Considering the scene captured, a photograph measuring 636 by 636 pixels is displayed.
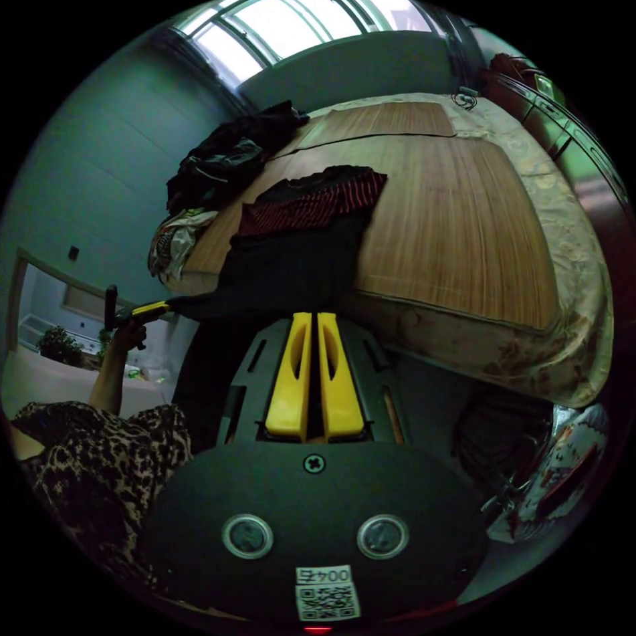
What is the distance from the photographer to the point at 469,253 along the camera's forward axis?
279mm

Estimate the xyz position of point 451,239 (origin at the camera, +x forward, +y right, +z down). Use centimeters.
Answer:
(30.3, 27.3, -16.3)

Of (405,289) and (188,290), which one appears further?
(188,290)

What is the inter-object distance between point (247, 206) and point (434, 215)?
2.144ft

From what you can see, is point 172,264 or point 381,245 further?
point 172,264

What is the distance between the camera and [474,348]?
0.264 metres

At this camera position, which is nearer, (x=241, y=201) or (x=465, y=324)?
(x=465, y=324)

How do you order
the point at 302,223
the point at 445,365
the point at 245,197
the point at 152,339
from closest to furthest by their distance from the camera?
the point at 445,365 → the point at 302,223 → the point at 245,197 → the point at 152,339

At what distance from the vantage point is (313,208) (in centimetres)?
46.8

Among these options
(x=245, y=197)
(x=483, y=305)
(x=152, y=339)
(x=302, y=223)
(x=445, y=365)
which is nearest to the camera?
(x=483, y=305)

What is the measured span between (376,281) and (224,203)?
3.149ft

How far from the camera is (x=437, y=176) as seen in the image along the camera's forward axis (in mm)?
359

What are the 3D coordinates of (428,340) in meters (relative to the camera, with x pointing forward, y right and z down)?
(0.319, 0.212, 0.043)

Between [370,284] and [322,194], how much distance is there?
332mm

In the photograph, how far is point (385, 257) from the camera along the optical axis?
35.1cm

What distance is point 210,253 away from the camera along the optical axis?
685 millimetres

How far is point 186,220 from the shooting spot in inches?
30.23

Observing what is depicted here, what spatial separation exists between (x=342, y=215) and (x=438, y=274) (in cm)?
27.3

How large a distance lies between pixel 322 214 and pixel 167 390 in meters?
2.492

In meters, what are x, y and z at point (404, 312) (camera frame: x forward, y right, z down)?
(0.315, 0.157, -0.010)

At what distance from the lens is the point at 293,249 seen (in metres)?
0.456

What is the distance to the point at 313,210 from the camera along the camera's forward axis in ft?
1.532

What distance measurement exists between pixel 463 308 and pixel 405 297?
107mm
